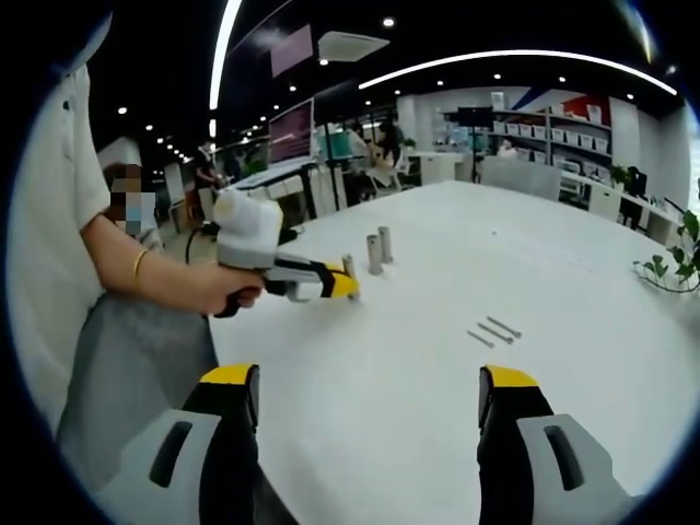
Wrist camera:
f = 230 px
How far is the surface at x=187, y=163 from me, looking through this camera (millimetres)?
It's about 3829 millimetres away.

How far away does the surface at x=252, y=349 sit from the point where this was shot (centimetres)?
Roughly 26.1 centimetres from the viewpoint.

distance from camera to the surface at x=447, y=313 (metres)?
It's 0.283 metres away.

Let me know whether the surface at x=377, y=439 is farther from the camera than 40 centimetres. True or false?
False.

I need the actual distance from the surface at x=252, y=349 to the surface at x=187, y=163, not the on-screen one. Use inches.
Straight line: 229.9 inches.

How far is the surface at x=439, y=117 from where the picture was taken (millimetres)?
The surface at x=439, y=117 sits about 4633 millimetres away.

